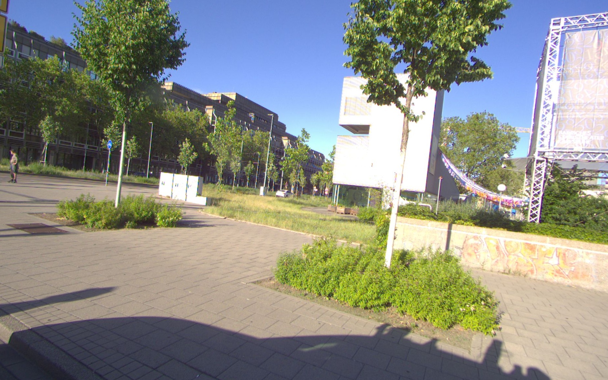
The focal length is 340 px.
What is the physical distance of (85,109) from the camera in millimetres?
54733

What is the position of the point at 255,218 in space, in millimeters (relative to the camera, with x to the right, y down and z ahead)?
(-1691, 953, 11787)

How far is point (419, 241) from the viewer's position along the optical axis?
28.5ft

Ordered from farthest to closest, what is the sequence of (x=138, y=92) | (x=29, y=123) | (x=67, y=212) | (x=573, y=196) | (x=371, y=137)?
(x=29, y=123) → (x=371, y=137) → (x=573, y=196) → (x=138, y=92) → (x=67, y=212)

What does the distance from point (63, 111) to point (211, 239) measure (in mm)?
56222

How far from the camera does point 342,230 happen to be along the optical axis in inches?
485

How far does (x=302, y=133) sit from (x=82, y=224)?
31.7m

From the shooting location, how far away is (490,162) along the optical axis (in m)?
67.2

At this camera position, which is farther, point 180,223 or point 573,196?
point 573,196

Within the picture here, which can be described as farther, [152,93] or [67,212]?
[152,93]

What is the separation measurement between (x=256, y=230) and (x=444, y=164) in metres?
36.4

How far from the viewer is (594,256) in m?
6.98

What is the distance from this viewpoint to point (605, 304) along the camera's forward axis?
19.3 ft

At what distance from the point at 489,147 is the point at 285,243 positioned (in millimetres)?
67755

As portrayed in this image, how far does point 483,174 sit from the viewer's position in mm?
68055

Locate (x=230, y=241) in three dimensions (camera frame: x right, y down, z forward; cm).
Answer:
(-169, 113, 771)

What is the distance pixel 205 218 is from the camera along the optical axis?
1132 cm

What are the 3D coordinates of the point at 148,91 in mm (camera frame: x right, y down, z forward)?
(-4087, -2486, 8879)

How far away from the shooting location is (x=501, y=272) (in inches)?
304

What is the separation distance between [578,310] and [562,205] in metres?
10.7

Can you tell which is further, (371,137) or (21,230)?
(371,137)

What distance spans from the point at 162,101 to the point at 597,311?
1036 cm

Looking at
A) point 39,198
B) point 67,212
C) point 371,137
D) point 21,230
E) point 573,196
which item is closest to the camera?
point 21,230
